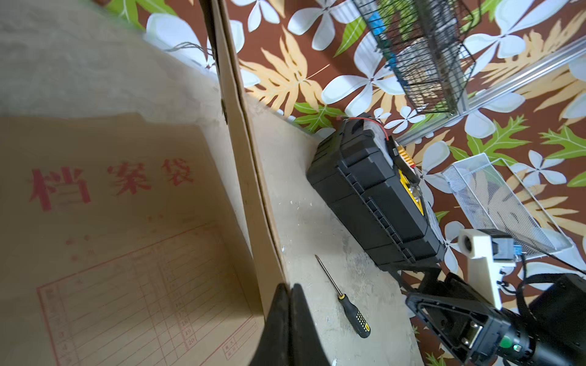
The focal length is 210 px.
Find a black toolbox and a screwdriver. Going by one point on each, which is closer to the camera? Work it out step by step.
Black toolbox: at (355, 177), depth ≈ 47.1 cm
Screwdriver: at (355, 317), depth ≈ 42.7 cm
Compare the depths: 42.7 < 47.1
Answer: screwdriver
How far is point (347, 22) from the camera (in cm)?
42.1
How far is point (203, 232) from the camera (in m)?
0.283
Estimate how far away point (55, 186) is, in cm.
19.8
